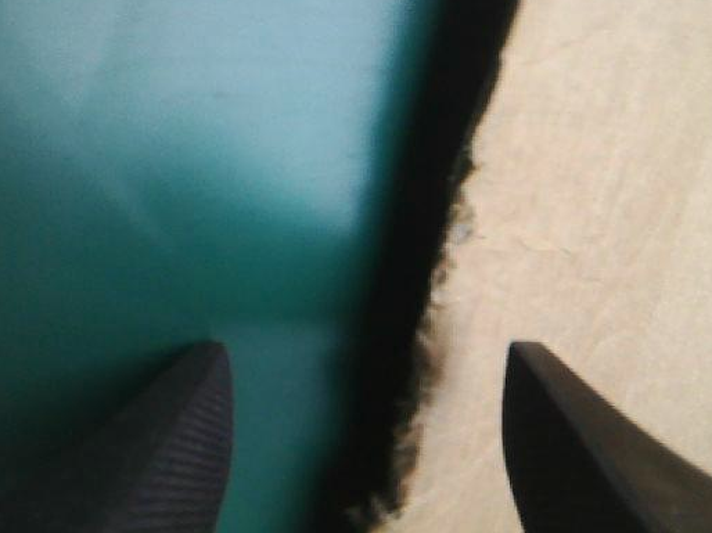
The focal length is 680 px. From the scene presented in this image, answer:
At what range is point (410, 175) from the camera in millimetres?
124

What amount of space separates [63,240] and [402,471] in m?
0.09

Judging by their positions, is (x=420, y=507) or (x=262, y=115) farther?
(x=420, y=507)

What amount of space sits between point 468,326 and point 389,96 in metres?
0.05

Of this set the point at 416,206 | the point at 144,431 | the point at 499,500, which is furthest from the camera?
the point at 499,500

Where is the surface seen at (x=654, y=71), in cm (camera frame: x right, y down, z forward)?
(6.4, -4.2, 14.5)

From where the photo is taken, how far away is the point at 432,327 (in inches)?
5.50

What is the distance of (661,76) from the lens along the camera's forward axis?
147mm

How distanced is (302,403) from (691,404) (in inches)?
5.88

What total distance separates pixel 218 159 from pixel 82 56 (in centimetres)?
2.4

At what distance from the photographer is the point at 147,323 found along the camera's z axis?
0.357 feet

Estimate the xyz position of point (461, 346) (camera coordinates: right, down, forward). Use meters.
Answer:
(0.022, 0.017, 0.146)

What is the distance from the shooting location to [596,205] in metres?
0.15

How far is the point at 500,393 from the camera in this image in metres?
0.16

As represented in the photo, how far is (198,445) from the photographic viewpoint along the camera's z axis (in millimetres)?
101

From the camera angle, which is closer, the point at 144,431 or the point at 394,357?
the point at 144,431

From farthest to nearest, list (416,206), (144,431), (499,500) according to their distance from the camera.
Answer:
(499,500) → (416,206) → (144,431)

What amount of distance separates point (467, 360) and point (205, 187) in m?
0.07

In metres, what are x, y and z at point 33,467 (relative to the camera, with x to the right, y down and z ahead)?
(-0.049, 0.030, 0.109)

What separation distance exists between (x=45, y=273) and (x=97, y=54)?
1.23 inches

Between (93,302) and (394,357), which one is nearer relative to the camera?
(93,302)

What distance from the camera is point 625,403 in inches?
7.90

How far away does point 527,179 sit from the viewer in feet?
0.45
